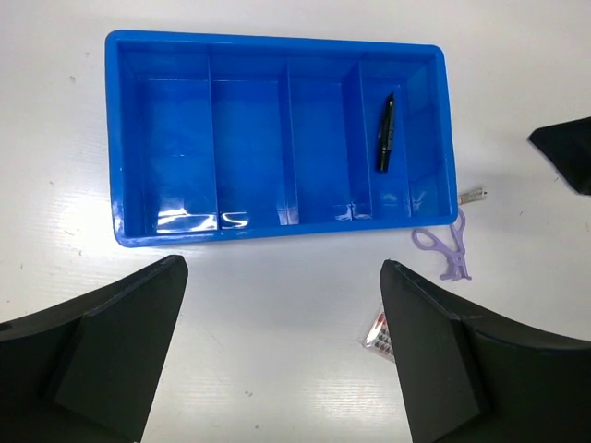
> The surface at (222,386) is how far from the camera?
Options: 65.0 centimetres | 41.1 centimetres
41.1 centimetres
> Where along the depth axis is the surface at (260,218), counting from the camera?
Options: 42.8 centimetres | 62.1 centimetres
42.8 centimetres
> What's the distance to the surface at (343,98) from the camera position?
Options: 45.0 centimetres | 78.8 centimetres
45.0 centimetres
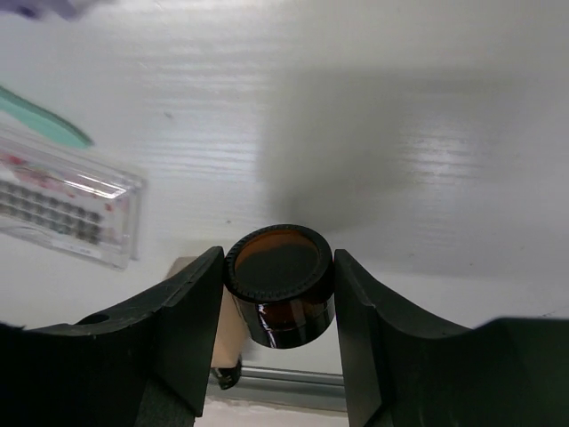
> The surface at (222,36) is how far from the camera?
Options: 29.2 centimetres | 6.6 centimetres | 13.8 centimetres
13.8 centimetres
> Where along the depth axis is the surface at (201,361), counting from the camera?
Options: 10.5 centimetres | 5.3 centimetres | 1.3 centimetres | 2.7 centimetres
10.5 centimetres
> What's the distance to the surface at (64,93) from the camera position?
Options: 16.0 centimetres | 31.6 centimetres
16.0 centimetres
